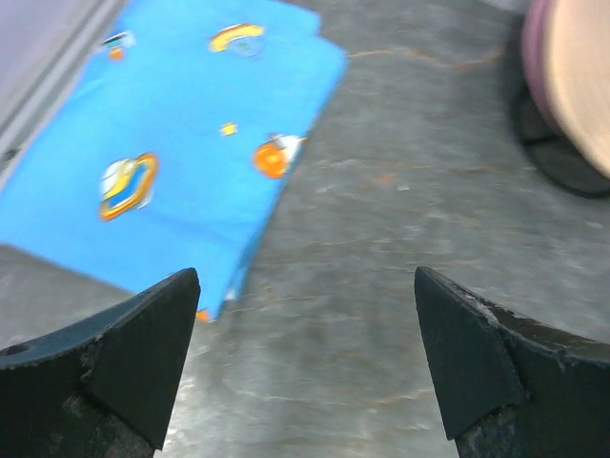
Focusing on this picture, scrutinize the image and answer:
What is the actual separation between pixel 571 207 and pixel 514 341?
0.34 metres

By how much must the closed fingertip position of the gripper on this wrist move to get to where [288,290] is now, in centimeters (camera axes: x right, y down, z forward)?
(-1.4, 2.7, 12.9)

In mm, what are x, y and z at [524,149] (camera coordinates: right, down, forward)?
(207, -76, 356)

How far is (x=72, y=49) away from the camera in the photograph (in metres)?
0.31

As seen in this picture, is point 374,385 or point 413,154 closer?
point 374,385

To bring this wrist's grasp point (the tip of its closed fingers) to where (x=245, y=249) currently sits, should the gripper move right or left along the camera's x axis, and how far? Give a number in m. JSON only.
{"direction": "left", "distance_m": 0.045}

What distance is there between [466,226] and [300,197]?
0.15m

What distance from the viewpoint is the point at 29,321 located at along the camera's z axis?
0.24 m

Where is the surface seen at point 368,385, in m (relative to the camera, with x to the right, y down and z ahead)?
(0.041, 0.113, 0.267)

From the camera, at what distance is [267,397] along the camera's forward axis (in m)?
0.25

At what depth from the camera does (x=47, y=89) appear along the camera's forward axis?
295 millimetres

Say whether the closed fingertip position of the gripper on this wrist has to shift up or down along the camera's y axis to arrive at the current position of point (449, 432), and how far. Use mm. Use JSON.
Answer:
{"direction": "down", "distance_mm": 44}

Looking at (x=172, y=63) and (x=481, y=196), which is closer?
(x=172, y=63)

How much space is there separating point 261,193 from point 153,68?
5.31 inches

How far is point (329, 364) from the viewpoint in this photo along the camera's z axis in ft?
0.88

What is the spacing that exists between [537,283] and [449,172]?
4.77 inches

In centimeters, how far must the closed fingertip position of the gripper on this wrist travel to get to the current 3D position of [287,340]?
13.4

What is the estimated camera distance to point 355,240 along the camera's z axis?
29.9 centimetres

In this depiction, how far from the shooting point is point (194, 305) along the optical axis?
0.14m

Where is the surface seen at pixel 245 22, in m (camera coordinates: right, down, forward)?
(-0.060, -0.189, 0.339)

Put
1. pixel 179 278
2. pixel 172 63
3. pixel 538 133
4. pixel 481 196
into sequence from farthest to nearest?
1. pixel 538 133
2. pixel 481 196
3. pixel 172 63
4. pixel 179 278

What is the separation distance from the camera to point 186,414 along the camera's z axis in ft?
0.79

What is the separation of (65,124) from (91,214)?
72mm

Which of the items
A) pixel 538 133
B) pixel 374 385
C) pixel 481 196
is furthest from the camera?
pixel 538 133

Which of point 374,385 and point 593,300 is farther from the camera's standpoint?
point 593,300

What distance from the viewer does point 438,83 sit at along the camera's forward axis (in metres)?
0.36

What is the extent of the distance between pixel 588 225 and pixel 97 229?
41.7 cm
